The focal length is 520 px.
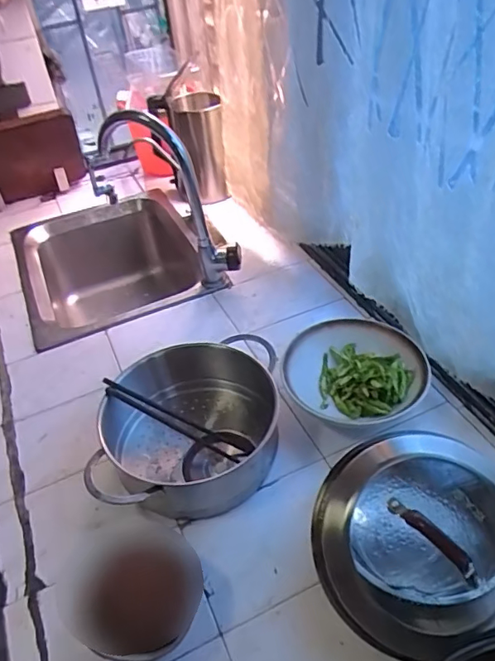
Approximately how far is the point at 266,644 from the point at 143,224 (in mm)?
1029

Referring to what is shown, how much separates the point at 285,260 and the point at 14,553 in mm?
729

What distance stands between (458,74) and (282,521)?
1.880ft

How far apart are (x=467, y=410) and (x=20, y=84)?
118.1cm

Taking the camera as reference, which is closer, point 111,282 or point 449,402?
point 449,402

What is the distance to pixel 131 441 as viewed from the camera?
31.64 inches

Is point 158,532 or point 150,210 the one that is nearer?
point 158,532

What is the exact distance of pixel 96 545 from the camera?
2.178ft

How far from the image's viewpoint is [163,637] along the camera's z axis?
0.55 m

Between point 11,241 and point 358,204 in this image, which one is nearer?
point 358,204

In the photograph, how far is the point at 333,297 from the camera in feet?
3.32

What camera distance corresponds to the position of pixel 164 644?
0.54 meters

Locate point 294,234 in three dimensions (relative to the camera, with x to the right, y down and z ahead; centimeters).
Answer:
(9.5, -19.5, 106.5)

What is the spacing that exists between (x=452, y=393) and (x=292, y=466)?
27.9cm

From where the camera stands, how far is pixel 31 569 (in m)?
0.67

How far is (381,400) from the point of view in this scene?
764mm

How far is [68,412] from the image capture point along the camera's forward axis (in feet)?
2.81

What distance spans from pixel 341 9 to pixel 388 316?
0.46m

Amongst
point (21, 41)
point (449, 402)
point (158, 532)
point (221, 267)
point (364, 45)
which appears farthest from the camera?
point (21, 41)

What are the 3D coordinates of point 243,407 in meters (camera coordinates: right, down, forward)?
(-0.006, 0.125, 0.842)

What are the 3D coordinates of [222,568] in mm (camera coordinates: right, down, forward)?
(-31, 297, 652)

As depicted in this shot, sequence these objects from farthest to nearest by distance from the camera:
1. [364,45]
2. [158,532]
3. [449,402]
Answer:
[449,402] > [364,45] > [158,532]

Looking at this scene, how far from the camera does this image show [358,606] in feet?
1.97
